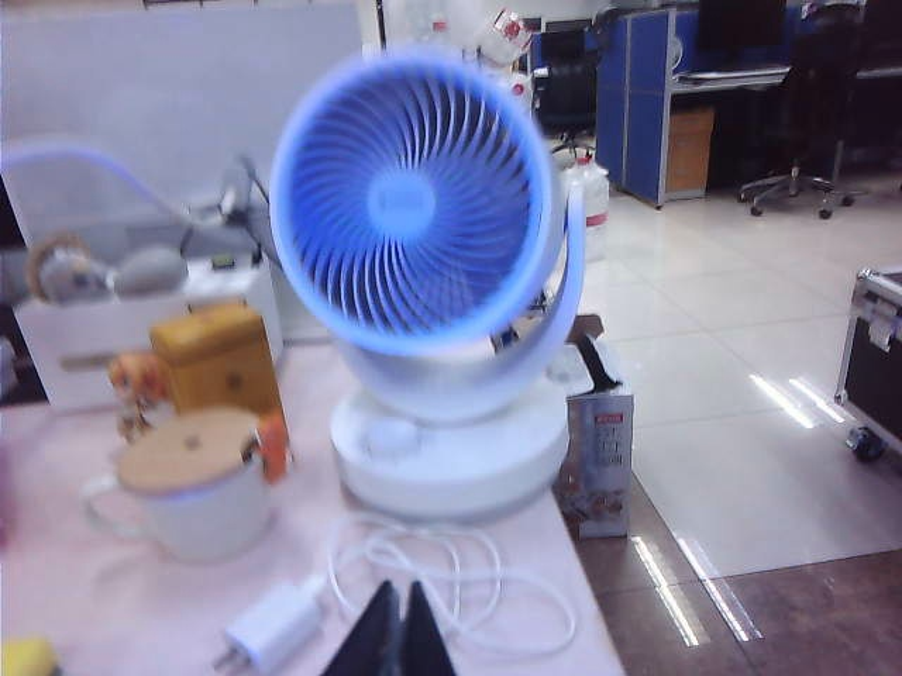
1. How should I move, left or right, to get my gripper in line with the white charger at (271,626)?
left
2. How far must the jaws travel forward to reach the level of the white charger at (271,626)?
18 cm
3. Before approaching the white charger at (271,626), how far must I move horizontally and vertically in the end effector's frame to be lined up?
left: 11 cm and down: 27 cm
